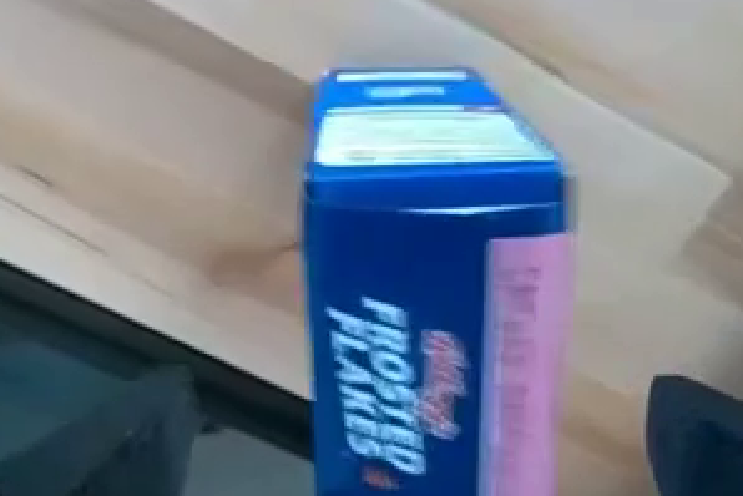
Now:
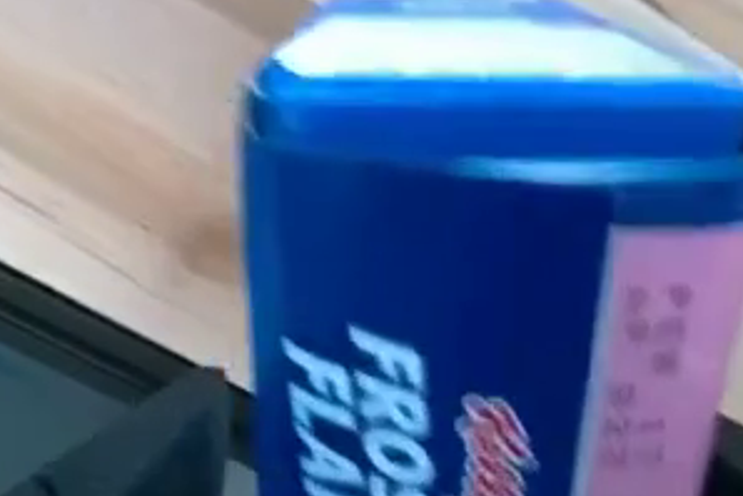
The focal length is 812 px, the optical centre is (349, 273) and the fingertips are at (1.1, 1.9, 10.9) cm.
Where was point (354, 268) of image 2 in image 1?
[364, 264]
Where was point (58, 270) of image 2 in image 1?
[109, 291]
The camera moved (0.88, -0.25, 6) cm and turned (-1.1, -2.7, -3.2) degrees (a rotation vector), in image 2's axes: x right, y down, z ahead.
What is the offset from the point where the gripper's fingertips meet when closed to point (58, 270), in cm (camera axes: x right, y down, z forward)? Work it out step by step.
Match in image 1: (109, 291)
Lens distortion: small
With the camera's turn undone = (109, 291) rotated by (1.1, 2.7, 3.2) degrees = (150, 263)
Disparity in x = 150 − 58 = 92 px
Pixels from centre = 150 − 349 = -199 px
Depth = (focal length × move right − pixels from centre × move ahead) / disparity = (812 × 0.88 − (-199) × 6) / 92 = (714.56 − (-1194)) / 92 = 1908.56 / 92 = 20.7 cm
Right of the camera = (x − centre x) × depth / focal length = (58 − 349) × 20.7 / 812 = -7.4 cm
Down from the camera = (y − centre y) × depth / focal length = (270 − 273) × 20.7 / 812 = -0.1 cm
From the fingertips = (right, down, depth) − fingertips = (-7.4, -0.1, 20.7) − (1.1, 1.9, 10.9) = (-8.5, -2.0, 9.8) cm
Is that point where the fingertips would close? no
